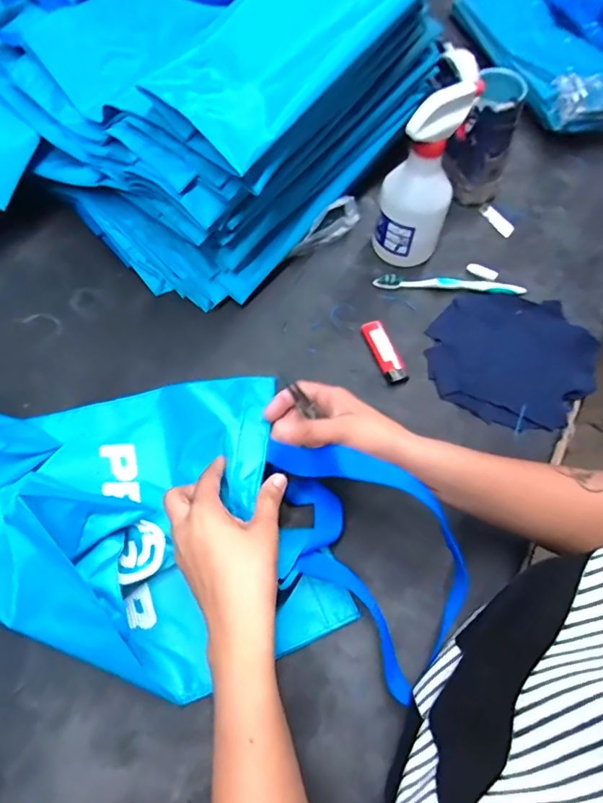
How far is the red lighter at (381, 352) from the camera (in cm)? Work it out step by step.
Edge pixels: (367, 322), (401, 383)
True span parallel to the image plane ≈ 7.7 cm
Span in pixels = √((401 - 367)² + (383 - 322)²) = 70 px
Focal length ≈ 480 px
Distance = focal length × true span / span in pixels = 480 × 7.7 / 70 = 52.8 cm
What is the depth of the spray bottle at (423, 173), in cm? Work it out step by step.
Edge pixels: (465, 48), (393, 264)
True span parallel to the image plane ≈ 25.2 cm
Span in pixels = √((465 - 393)² + (264 - 48)²) = 228 px
Distance = focal length × true span / span in pixels = 480 × 25.2 / 228 = 53.1 cm
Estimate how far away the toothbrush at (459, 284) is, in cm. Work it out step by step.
Edge pixels: (373, 281), (525, 288)
True span parallel to the image plane ≈ 18.3 cm
Span in pixels = √((525 - 373)² + (288 - 281)²) = 152 px
Distance = focal length × true span / span in pixels = 480 × 18.3 / 152 = 57.8 cm
